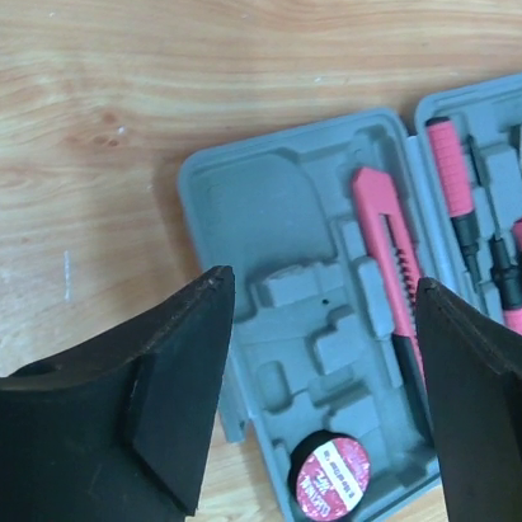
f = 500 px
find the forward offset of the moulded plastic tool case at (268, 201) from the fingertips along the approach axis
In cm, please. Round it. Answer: 9 cm
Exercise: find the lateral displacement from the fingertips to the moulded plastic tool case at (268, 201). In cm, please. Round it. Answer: 3 cm left
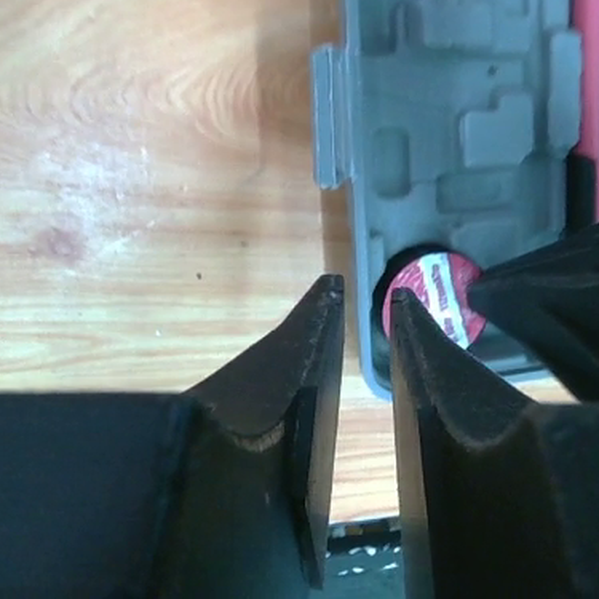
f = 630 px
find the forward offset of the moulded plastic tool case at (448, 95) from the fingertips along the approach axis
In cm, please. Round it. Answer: 9 cm
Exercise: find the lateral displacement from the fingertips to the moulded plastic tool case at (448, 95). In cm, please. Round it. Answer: 3 cm right
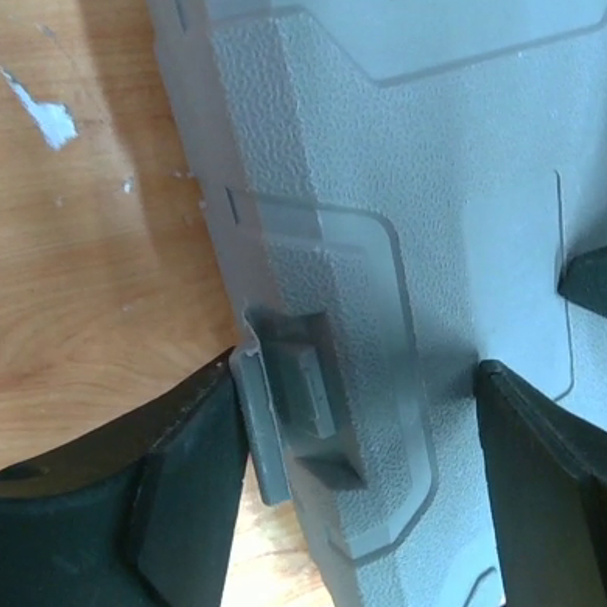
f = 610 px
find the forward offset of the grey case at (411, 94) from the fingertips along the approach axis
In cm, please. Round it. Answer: 2 cm
